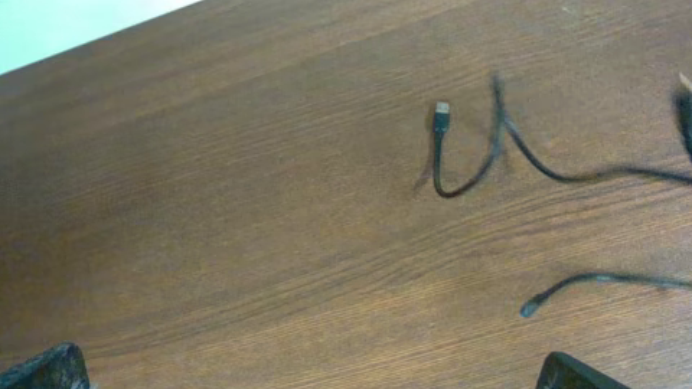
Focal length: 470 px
> What's the range from the camera to the point at 137,304 in cm?
45.1
> Would you say the point at 235,59 or the point at 596,291 is farther from the camera?
point at 235,59
> Which is the more faraway one, the point at 35,173 or the point at 365,304?
point at 35,173
> The point at 193,13 is how far from the camera in cm?
59.5
> At what distance from the camera does the point at 411,95 appear in cm?
49.4
> How far is the point at 35,173 located from the point at 596,291 in cm?
60.3
